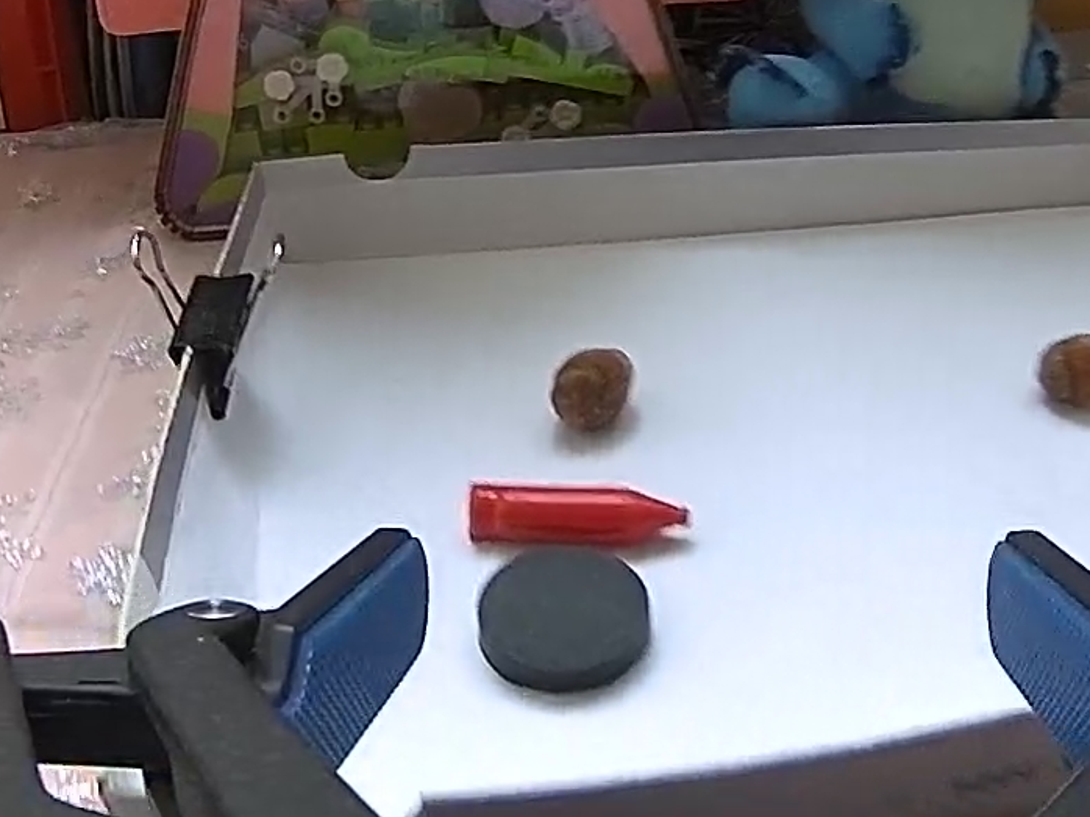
1. For the black round disc at 562,611, is its width over 1.3 centimeters?
yes
2. Of the shallow white cardboard tray and the black binder clip at 206,316, which one is farther from the camera?
shallow white cardboard tray
